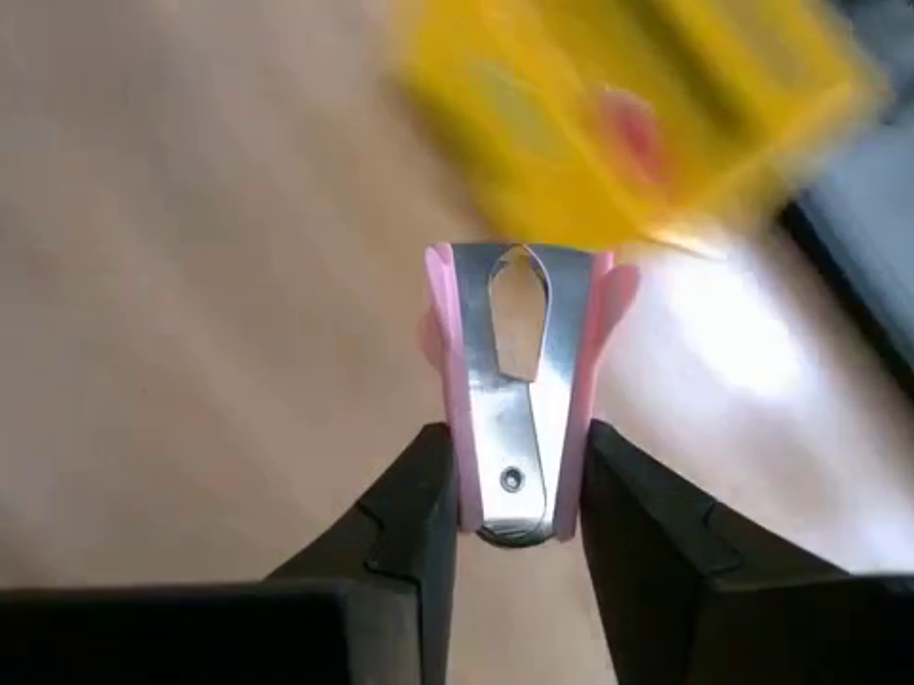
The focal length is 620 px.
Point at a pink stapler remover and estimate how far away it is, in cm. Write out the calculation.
Position in the image: (513, 354)
Opposite edges: (531, 246), (531, 545)
Apparent span = 545 - 246 = 299 px
Actual span: about 4.8 cm
Depth = focal length * actual span / apparent span = 620 * 4.8 / 299 = 10.0 cm
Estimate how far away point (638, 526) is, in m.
0.074
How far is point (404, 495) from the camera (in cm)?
7.7
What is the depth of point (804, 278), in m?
0.261
